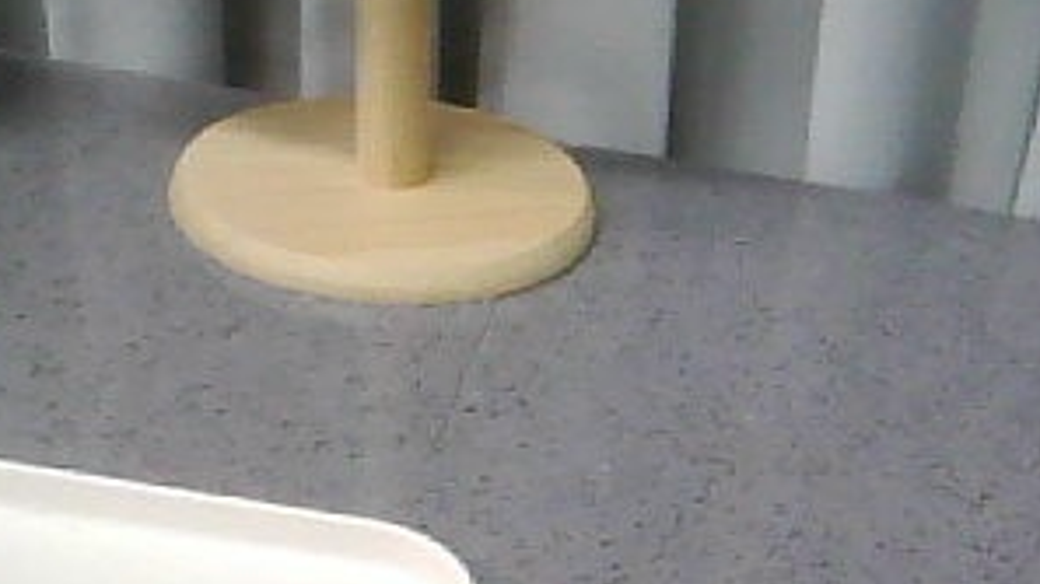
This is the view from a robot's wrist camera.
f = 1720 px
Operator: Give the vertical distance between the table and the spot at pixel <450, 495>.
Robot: 0.0 cm.
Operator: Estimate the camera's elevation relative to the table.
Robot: 28.6 cm.
